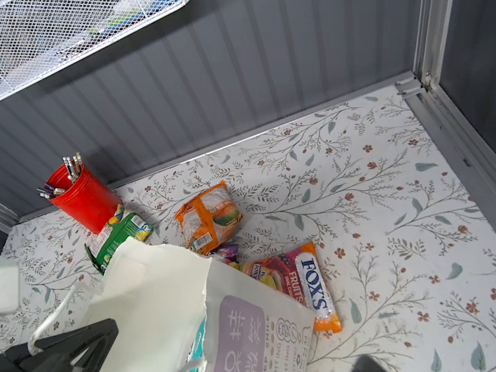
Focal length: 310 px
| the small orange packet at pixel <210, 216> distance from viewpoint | 60.5 cm |
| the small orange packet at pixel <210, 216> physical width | 11.8 cm |
